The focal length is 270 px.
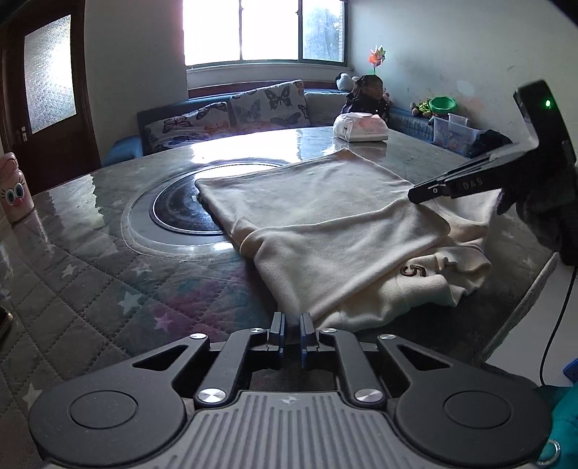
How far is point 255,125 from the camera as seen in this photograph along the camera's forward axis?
5.928ft

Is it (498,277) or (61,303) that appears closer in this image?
(61,303)

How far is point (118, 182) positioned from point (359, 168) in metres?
0.452

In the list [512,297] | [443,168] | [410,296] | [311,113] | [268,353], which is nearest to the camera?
[268,353]

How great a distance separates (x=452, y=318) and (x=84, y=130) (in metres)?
2.348

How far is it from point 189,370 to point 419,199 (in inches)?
10.45

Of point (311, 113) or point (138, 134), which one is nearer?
point (138, 134)

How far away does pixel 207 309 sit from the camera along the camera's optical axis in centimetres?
19.7

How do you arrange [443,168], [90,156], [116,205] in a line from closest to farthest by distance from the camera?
[116,205] → [443,168] → [90,156]

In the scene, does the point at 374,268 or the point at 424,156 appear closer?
the point at 374,268

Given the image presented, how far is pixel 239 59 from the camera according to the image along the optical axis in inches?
88.37

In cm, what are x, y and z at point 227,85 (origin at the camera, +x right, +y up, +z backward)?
(-56.3, 149.1, -199.1)

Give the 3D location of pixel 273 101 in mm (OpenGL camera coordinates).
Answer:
(-129, 1152, -1792)

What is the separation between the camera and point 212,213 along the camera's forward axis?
32.3 cm

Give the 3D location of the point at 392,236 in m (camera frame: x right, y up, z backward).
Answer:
(0.098, 0.017, -0.244)

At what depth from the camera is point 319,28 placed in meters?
2.375

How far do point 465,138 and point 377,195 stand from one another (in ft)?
6.634

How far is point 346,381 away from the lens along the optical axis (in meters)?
0.067

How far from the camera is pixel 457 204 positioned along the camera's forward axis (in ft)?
1.055

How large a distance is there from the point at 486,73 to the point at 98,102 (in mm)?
3036

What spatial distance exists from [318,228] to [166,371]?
0.206 m

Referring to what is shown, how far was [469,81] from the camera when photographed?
5.145ft

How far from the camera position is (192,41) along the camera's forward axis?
1904 mm
